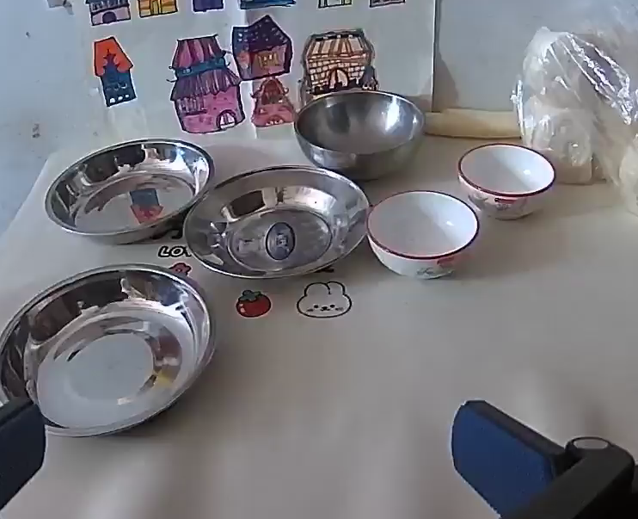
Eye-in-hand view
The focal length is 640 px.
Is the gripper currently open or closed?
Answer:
The gripper is open, with its two jaws set wide apart.
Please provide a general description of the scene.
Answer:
Several shiny metal dishes and two white bowls with red rims are arranged on a pale surface decorated with small cartoon prints. Colourful drawings of houses appear behind them, and a clear plastic bag with pale contents lies to the right. Parts of a dark gripper with blue on one jaw are visible at the lower edges.
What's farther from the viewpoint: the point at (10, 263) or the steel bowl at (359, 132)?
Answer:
steel bowl at (359, 132)
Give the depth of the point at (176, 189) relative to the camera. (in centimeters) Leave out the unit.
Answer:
62.3
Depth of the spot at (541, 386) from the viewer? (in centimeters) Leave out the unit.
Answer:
40.9
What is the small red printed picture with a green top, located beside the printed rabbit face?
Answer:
It is a cartoon picture of a red fruit, resembling a strawberry or a tomato.
